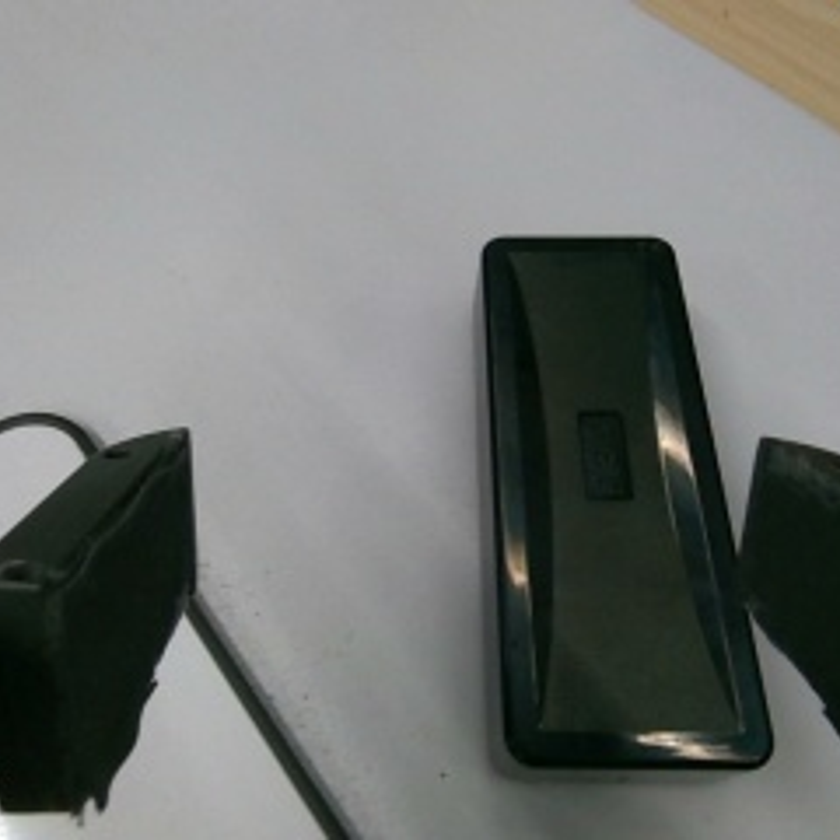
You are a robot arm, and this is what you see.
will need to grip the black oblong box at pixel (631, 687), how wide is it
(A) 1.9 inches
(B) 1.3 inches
(A) 1.9 inches

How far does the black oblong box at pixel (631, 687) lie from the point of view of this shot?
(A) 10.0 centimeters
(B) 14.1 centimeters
(B) 14.1 centimeters

